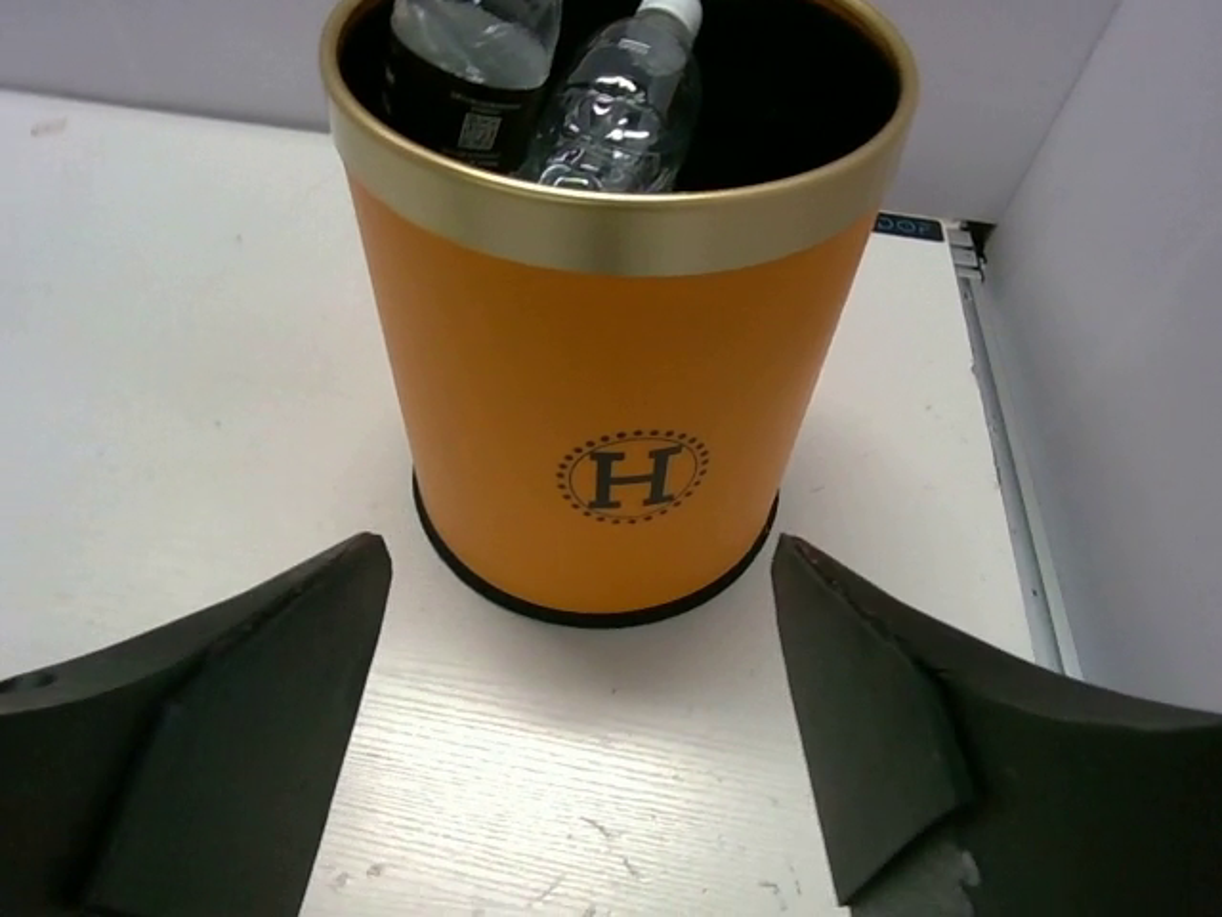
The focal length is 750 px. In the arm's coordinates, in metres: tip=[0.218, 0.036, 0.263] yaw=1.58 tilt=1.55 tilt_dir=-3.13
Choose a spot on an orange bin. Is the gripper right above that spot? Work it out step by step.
Orange bin: pixel (608, 354)
Where the gripper would land: (574, 838)
Offset right in the picture ≈ 0.006 m
Offset up in the picture ≈ 0.112 m
Picture right, in the arm's axes = (cos(yaw), sin(yaw)) = (cos(1.58), sin(1.58)) = (-0.009, 1.000)
Picture up, in the arm's axes = (-sin(yaw), cos(yaw)) = (-1.000, -0.009)
Move = offset right · picture right + offset up · picture up = 0.006 · (-0.009, 1.000) + 0.112 · (-1.000, -0.009) = (-0.112, 0.005) m
Target = tip + move = (0.218, 0.036) + (-0.112, 0.005) = (0.106, 0.041) m
Distance to move = √((-0.112)² + 0.005²) = 0.112 m
Lined up (within 0.02 m)? 0.112 ≥ 0.02, so no
